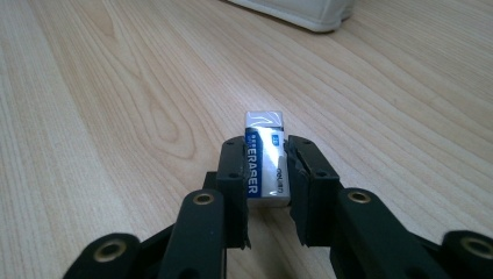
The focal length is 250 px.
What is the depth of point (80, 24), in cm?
18.2
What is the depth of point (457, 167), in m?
0.112
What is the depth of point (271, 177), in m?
0.088
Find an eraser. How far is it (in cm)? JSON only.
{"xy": [268, 181], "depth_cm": 8.7}
